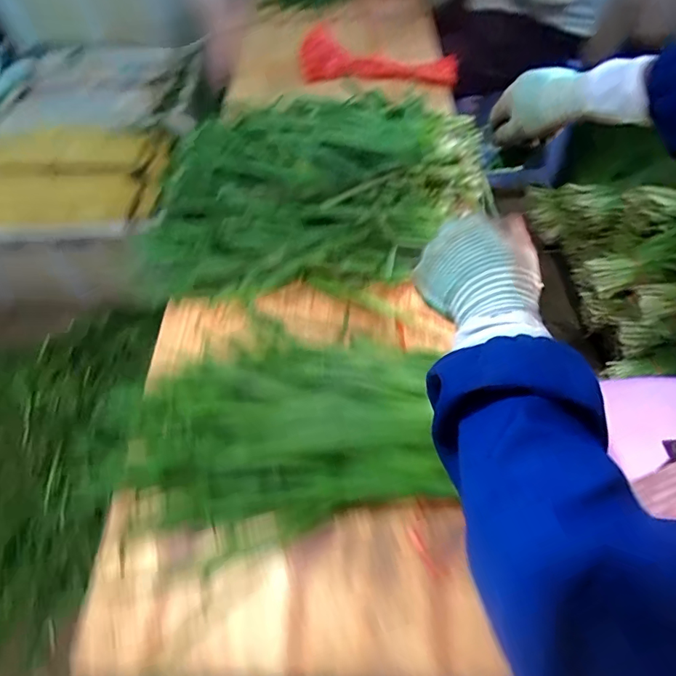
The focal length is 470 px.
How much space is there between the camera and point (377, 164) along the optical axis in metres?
0.669

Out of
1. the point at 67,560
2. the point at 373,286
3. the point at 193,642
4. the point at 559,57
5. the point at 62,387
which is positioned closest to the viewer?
the point at 193,642

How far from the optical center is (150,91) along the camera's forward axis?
1.545 m

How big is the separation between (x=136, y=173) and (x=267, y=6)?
54.7 centimetres

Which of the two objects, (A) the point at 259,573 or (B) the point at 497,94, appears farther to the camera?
(B) the point at 497,94

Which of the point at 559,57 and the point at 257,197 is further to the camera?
the point at 559,57

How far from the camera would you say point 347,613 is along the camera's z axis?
17.53 inches

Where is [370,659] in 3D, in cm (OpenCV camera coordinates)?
(2.9, 29.3, 43.1)

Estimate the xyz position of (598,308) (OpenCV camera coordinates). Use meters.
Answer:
(0.696, -0.079, 1.261)

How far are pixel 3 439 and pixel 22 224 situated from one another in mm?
528

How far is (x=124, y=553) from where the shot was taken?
46.5cm

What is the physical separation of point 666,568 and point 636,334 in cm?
120.3

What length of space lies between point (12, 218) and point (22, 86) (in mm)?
512

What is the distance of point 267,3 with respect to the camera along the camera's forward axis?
1.234 m

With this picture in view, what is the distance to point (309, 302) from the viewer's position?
25.20 inches

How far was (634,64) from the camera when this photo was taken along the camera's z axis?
446 millimetres

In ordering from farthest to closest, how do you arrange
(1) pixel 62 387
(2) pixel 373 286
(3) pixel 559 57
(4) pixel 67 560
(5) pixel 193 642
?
(3) pixel 559 57 > (1) pixel 62 387 > (4) pixel 67 560 > (2) pixel 373 286 > (5) pixel 193 642

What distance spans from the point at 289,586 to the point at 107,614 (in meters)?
0.171

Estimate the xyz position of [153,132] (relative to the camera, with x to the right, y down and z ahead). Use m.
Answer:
(-0.554, -0.615, 1.416)

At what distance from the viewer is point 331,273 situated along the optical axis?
0.637m

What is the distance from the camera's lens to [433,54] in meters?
1.219

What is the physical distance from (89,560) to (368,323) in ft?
2.776
